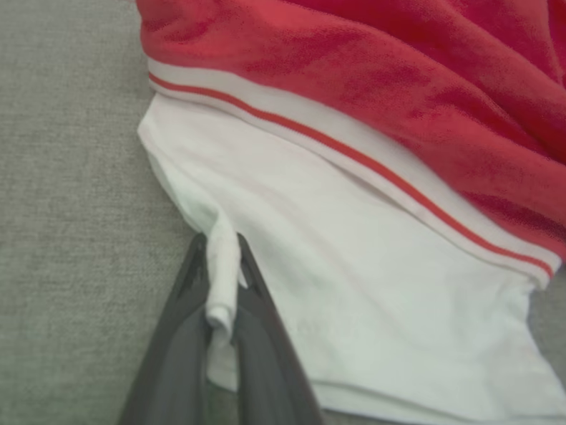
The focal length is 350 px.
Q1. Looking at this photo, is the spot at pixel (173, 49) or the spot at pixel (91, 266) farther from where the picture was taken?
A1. the spot at pixel (173, 49)

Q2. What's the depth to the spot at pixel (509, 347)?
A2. approx. 114 mm

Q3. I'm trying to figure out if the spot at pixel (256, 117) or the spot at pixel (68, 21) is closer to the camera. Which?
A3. the spot at pixel (256, 117)

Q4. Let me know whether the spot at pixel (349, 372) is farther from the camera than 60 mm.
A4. yes

